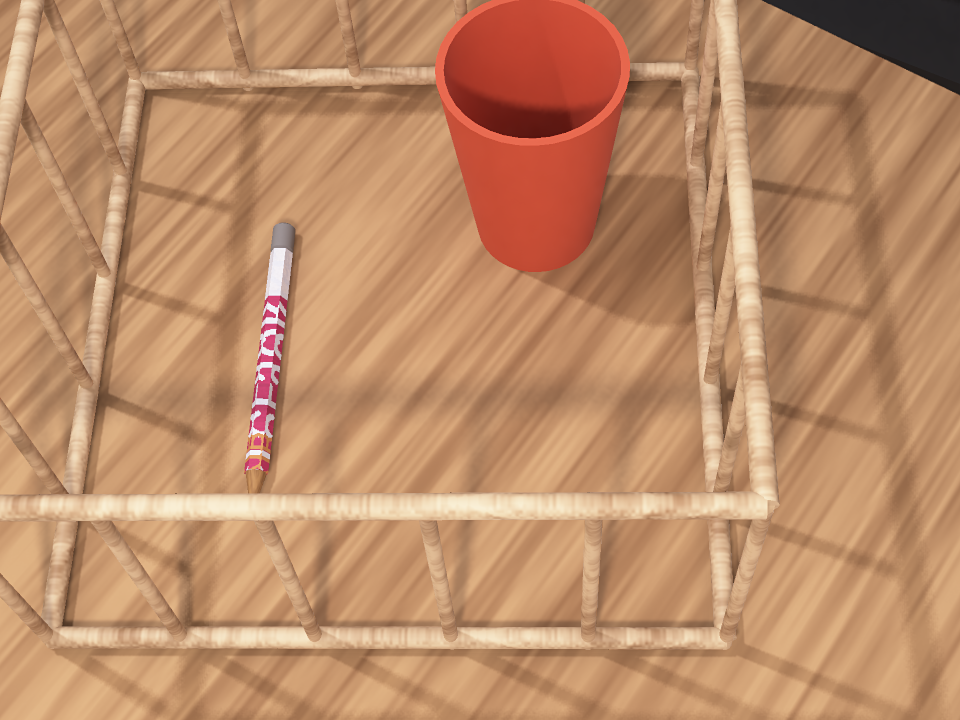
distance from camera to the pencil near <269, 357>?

That's 56.5 centimeters.

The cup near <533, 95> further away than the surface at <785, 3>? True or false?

false

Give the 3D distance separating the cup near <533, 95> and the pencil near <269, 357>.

Just about 14.0 centimeters.

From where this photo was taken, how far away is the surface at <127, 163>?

About 61.2 centimeters.

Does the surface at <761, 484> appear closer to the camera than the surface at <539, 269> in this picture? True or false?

true

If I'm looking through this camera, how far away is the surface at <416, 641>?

Looks like 51.0 centimeters.

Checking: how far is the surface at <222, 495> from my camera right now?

The camera is 41.5 centimeters from the surface at <222, 495>.

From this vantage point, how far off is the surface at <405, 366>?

It's roughly 57.0 centimeters from the lens.

